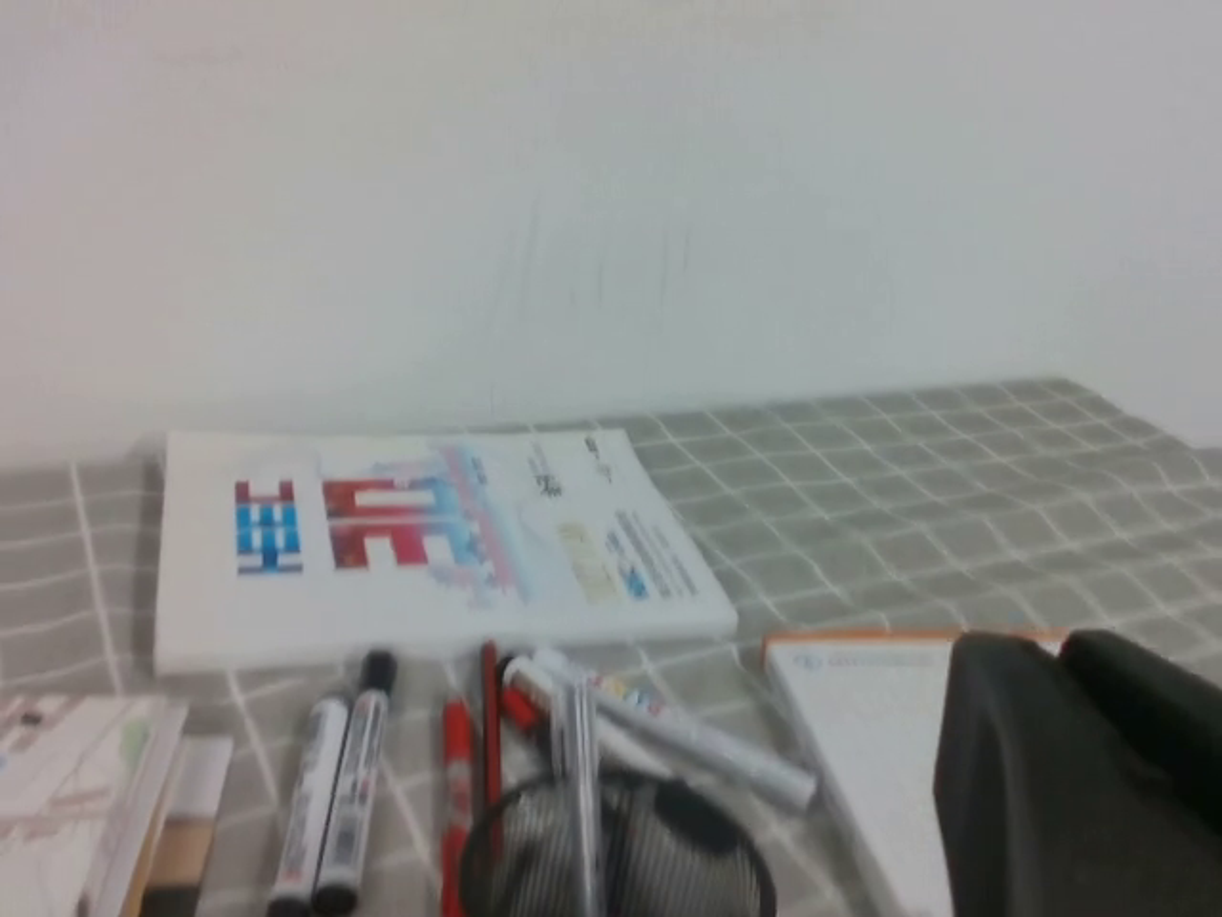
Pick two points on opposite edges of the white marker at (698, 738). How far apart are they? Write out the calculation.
True span ~ 14.9 cm
Endpoints: (534, 654), (814, 798)
Apparent span = sqrt((814 - 534)**2 + (798 - 654)**2) = 315 px
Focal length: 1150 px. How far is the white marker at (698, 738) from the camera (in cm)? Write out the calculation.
Distance = focal length * true span / apparent span = 1150 * 14.9 / 315 = 54.4 cm
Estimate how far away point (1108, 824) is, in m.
0.076
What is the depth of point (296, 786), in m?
0.467
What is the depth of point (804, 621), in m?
0.627
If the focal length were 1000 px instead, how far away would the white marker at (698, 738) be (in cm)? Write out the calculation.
Distance = focal length * true span / apparent span = 1000 * 14.9 / 315 = 47.3 cm
